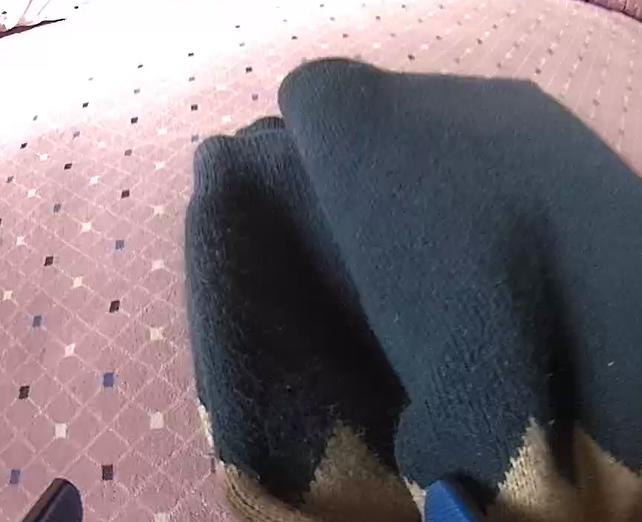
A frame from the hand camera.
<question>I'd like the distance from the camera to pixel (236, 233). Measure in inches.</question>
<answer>Around 7.9in</answer>
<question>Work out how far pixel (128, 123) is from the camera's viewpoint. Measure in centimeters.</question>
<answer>Around 35.8cm</answer>
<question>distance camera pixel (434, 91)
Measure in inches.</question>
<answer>Around 9.7in</answer>
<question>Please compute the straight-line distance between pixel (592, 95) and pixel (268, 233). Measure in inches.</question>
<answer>Around 17.8in</answer>
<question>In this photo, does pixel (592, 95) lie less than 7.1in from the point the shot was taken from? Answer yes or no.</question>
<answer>No</answer>
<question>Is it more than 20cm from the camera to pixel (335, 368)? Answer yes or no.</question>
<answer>No</answer>
